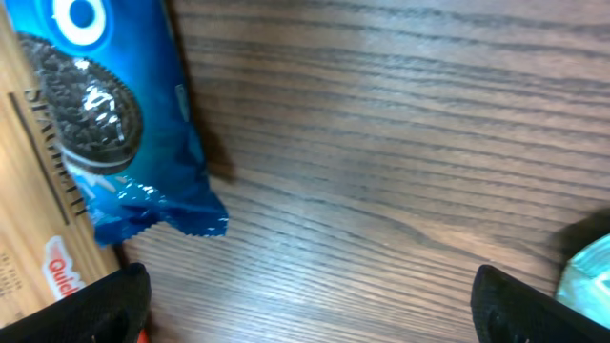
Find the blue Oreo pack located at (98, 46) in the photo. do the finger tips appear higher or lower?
lower
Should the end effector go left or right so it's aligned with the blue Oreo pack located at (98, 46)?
left
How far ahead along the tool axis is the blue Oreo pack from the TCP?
3.1 centimeters
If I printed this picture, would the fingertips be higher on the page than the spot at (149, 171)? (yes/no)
no
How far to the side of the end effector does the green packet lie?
right: 13.4 centimeters
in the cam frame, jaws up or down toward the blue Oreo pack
up
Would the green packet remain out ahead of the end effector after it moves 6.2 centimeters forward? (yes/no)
no
